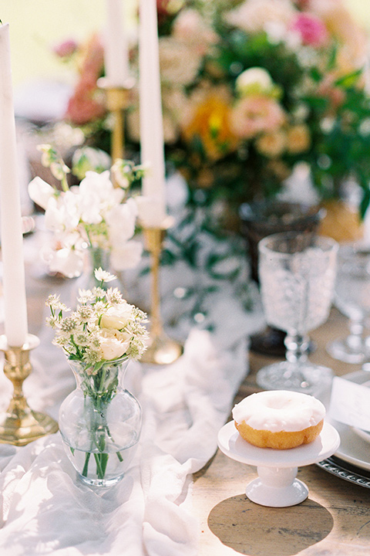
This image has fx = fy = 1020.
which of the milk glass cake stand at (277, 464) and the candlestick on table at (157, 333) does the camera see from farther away The candlestick on table.
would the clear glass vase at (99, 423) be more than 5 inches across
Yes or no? No.
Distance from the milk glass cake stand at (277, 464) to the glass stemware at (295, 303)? Approximately 11.1 inches.
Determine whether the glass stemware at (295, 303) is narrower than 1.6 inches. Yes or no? No.
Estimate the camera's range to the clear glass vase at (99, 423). Approximately 33.8 inches.
